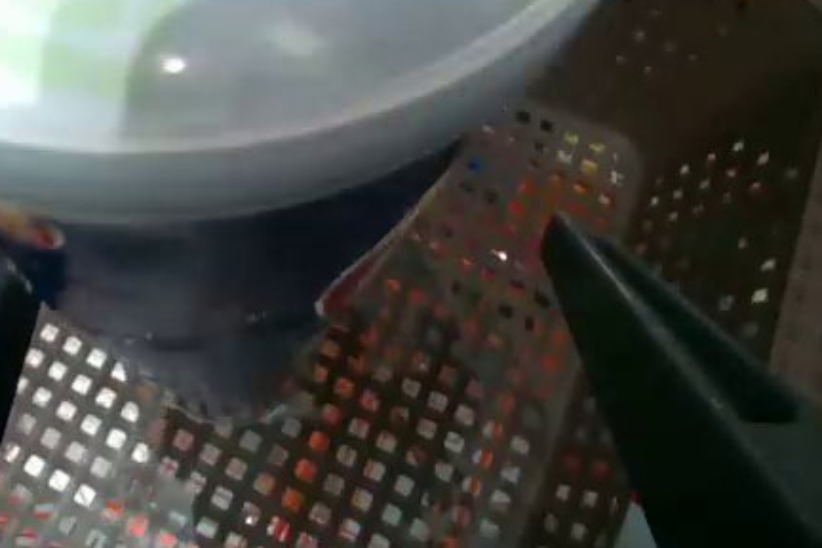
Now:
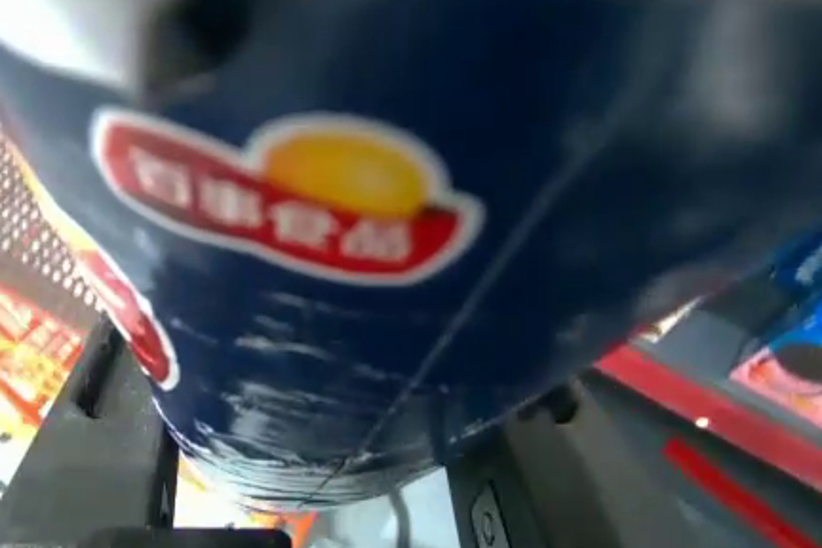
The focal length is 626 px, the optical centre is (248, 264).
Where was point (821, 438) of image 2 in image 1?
out of view
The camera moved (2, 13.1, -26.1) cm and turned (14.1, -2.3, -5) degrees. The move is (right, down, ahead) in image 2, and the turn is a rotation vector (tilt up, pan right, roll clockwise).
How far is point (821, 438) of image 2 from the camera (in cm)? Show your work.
Match in image 1: out of view, so can't triangulate
Estimated depth ≈ 61.2 cm
